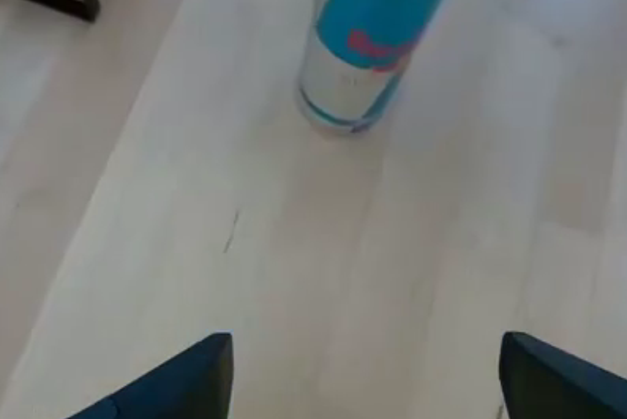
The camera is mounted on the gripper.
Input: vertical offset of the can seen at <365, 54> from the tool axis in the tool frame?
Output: 6.5 cm up
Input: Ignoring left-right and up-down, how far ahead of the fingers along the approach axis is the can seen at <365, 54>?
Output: 13.2 cm
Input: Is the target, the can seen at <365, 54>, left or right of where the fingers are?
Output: Right
